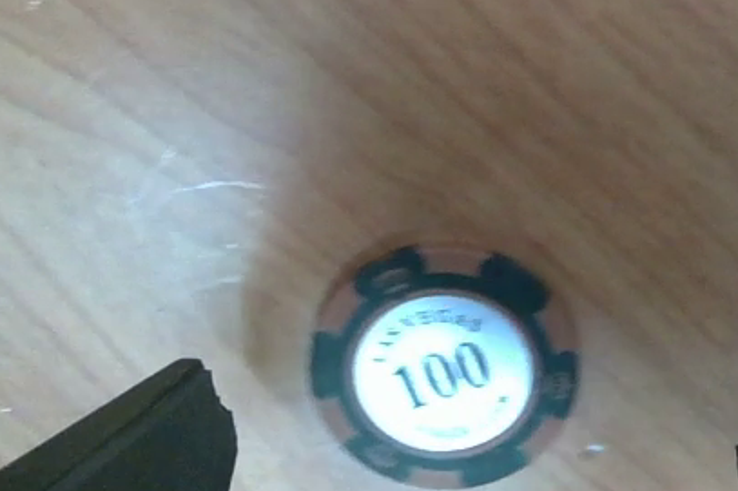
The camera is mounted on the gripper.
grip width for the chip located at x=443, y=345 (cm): 4.0
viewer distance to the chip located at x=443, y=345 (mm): 103
